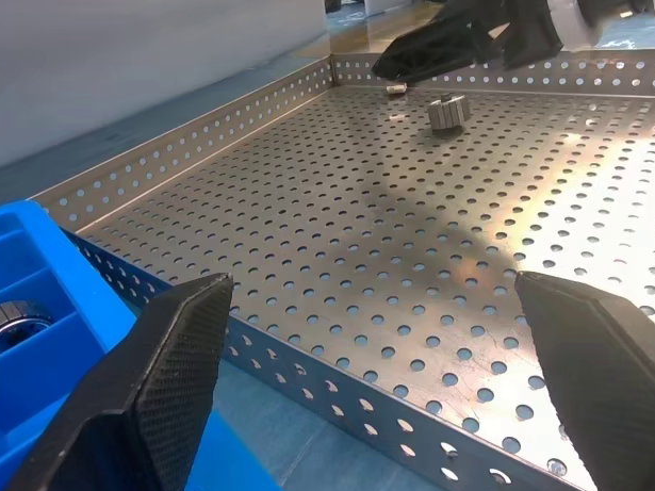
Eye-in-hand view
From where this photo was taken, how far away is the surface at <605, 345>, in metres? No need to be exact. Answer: Approx. 0.07 metres.
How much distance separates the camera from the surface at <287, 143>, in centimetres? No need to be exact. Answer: Approx. 44 centimetres.
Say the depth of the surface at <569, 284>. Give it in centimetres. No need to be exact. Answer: Approx. 9 centimetres.
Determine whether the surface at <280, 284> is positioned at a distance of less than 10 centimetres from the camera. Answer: No.
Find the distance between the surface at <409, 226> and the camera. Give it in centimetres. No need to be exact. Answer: Approx. 27 centimetres.
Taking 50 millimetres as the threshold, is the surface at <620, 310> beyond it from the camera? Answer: Yes.
